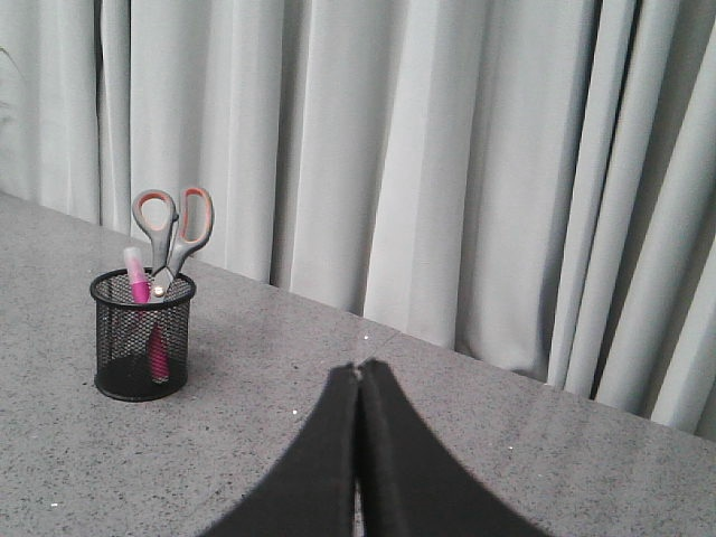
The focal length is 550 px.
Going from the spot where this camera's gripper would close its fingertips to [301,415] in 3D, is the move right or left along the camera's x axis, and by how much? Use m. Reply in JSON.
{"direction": "left", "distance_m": 0.057}

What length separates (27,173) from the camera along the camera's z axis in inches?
38.59

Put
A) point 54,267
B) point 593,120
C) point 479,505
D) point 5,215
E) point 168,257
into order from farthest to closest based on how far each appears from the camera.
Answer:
point 5,215 > point 54,267 > point 593,120 > point 168,257 > point 479,505

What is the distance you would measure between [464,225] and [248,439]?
36.6 centimetres

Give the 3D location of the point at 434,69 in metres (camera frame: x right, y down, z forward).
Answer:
(0.081, -0.208, 0.613)

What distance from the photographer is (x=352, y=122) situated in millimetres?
689

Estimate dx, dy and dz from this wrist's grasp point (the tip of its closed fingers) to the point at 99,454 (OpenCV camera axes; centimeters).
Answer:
(-20.2, 12.0, 30.7)

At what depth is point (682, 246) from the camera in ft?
1.879

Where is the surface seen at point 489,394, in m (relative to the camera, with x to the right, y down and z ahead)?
(0.138, 0.149, 0.597)

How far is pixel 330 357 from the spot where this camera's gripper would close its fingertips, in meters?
0.509

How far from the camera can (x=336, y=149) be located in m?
0.696

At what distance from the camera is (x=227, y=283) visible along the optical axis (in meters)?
0.766

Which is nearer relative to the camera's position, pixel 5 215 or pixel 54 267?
pixel 54 267

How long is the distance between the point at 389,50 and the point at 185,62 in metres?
0.294

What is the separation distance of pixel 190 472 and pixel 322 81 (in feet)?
1.531

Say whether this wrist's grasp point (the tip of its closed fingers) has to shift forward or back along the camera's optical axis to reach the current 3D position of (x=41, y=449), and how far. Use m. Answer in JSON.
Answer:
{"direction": "forward", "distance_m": 0.303}

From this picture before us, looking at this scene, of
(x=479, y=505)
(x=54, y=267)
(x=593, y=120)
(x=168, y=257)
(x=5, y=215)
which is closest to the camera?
(x=479, y=505)

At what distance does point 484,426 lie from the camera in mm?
539

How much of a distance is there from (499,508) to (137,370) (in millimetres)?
483

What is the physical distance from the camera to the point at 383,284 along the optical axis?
2.343ft

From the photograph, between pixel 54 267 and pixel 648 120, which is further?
pixel 54 267

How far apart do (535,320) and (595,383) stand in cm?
9.7

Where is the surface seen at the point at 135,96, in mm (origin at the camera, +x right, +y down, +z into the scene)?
(-329, -233, 803)

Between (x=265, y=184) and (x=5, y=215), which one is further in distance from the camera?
(x=5, y=215)

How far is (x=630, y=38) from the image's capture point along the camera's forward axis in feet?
1.832

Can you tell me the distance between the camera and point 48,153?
0.953 metres

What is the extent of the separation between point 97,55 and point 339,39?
17.09 inches
